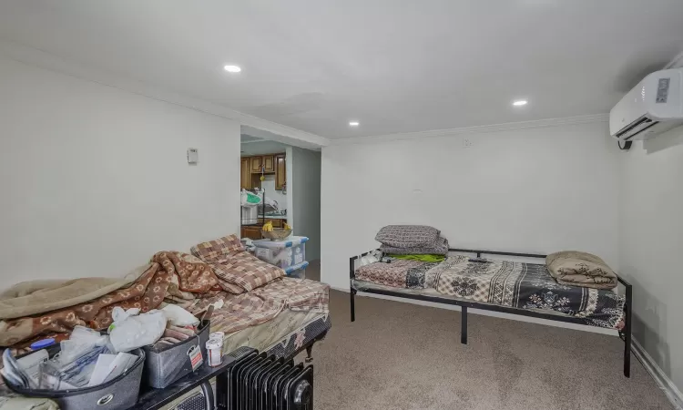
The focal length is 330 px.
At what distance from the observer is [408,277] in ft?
11.1

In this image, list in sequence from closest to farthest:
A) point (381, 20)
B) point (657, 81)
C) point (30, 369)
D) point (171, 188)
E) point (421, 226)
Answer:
point (30, 369), point (381, 20), point (657, 81), point (171, 188), point (421, 226)

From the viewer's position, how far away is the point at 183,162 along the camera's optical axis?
308 cm

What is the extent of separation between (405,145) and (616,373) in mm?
3171

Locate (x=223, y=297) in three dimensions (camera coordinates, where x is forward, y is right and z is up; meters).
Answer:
(2.67, -0.94, -0.74)

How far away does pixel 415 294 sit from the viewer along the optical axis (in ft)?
11.2

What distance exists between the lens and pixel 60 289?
6.77 ft

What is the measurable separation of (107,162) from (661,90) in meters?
3.82

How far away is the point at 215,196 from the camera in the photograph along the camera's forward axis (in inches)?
134

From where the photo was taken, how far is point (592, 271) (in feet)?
8.91

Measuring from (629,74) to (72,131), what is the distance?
13.0ft

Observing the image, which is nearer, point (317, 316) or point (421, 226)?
point (317, 316)

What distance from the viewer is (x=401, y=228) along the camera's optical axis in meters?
4.31

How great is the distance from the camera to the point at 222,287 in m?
2.80

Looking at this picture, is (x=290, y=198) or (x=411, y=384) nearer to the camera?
(x=411, y=384)

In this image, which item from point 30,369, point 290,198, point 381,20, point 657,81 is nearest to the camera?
point 30,369

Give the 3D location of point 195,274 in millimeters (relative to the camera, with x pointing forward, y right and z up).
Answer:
(2721, -1193, -569)

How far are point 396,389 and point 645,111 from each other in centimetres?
253

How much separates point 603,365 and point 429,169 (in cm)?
264

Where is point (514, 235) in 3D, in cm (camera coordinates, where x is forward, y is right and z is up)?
(392, 203, -36)

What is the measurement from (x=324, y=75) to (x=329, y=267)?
3337 millimetres

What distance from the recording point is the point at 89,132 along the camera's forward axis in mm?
2408

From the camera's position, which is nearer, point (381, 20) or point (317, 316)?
point (381, 20)
